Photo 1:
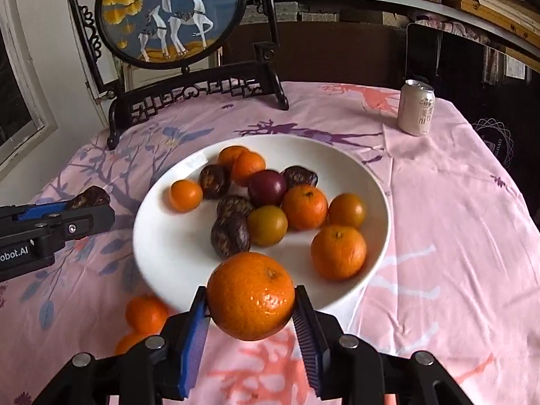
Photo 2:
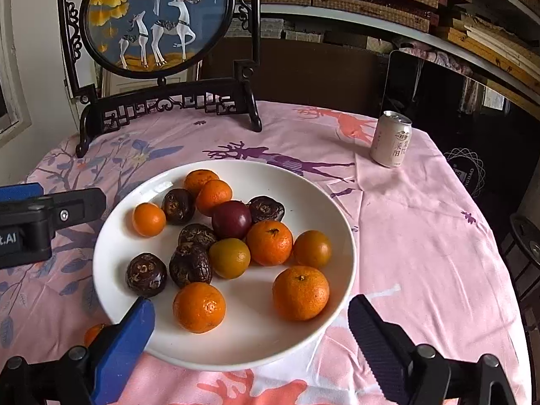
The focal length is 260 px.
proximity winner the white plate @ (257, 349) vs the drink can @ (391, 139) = the white plate
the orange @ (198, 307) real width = 38 mm
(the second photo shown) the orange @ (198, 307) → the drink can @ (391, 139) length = 382 mm
